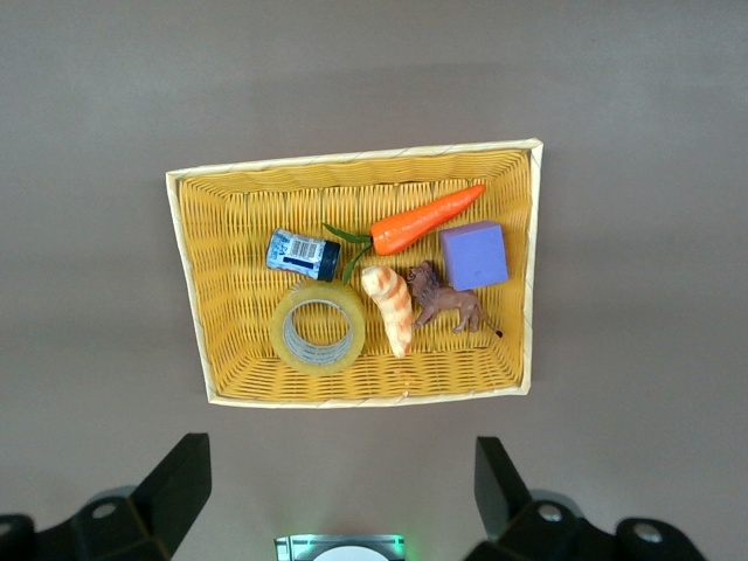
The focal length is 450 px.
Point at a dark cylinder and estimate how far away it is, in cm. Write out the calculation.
Location: (303, 254)
Endpoints: (268, 246), (337, 263)
Span in pixels = √((337 - 268)² + (263 - 246)²) = 71 px
Physical span ≈ 7.9 cm
Depth = focal length × physical span / span in pixels = 450 × 7.9 / 71 = 50.1 cm
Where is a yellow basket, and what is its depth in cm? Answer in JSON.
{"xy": [193, 292], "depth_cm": 50.3}
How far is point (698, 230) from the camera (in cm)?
53.7
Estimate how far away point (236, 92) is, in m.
0.50
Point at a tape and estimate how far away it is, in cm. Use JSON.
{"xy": [317, 329], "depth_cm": 57.5}
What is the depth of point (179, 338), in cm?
58.2
